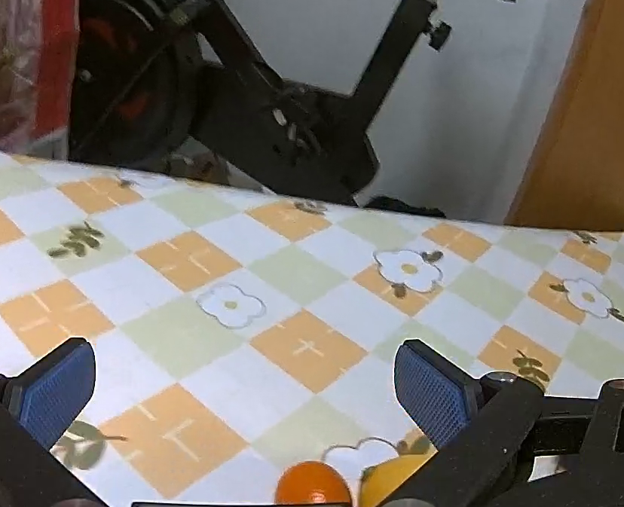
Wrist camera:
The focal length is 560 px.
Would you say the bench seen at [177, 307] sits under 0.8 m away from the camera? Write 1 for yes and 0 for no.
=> 1
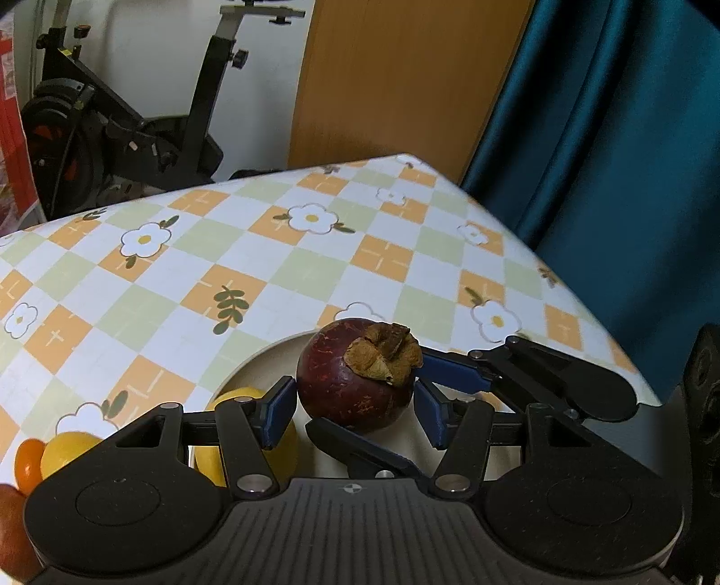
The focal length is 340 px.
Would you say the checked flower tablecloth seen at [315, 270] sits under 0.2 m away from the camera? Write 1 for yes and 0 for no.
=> 0
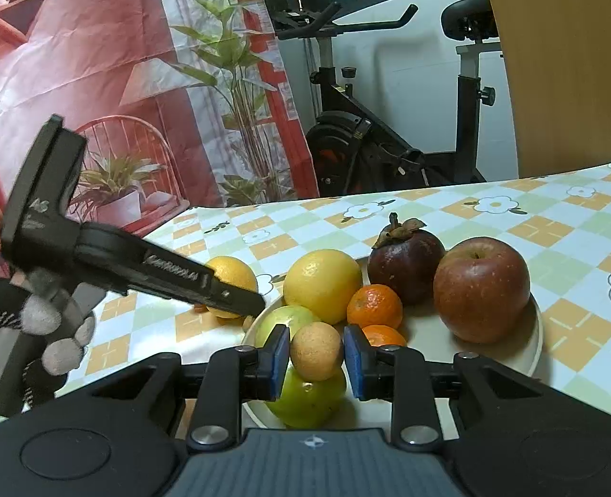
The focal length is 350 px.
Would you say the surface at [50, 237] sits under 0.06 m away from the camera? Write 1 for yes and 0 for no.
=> 0
